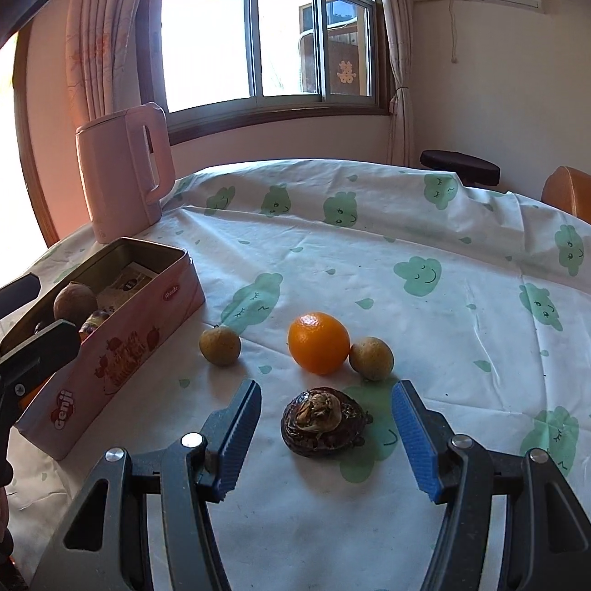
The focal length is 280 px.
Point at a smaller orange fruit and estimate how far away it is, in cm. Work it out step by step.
Position in the image: (317, 337)
Edges: (295, 319), (341, 365)
Apparent size = sqrt((341 - 295)^2 + (365 - 319)^2) = 65 px
Real size: about 3.9 cm
Distance = focal length * real size / apparent size = 280 * 3.9 / 65 = 16.8 cm
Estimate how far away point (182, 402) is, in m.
0.154
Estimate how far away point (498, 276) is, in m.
0.240
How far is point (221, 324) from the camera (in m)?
0.205
